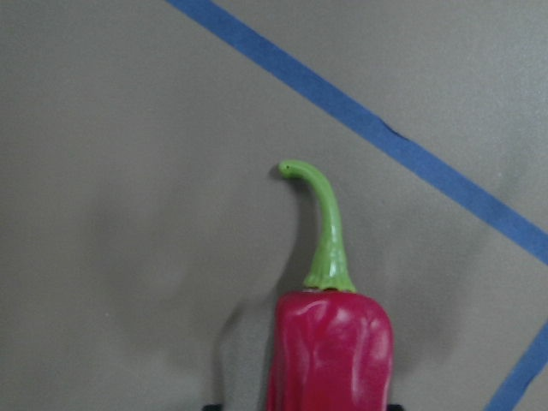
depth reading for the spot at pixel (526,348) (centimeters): 15.4
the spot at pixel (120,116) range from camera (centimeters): 15.6
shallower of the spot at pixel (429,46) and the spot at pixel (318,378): spot at pixel (318,378)
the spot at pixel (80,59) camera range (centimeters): 15.6
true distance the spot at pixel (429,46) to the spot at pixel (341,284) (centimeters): 9.7
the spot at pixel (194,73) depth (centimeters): 15.5
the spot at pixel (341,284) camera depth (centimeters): 13.6
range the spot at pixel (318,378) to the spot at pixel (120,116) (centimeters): 12.0
